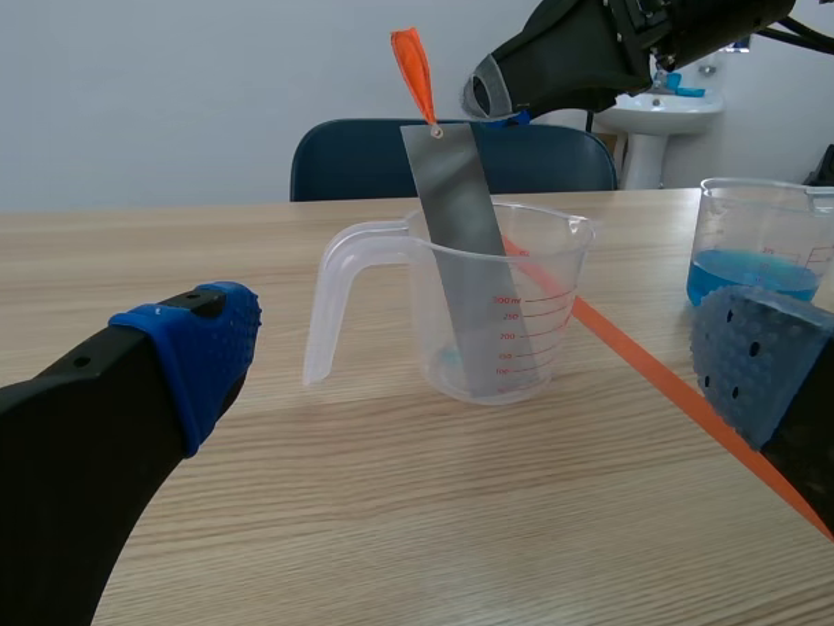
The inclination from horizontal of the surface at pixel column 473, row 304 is 77°.
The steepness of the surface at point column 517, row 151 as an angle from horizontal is 52°.
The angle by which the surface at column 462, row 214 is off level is 55°.
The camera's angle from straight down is 64°.
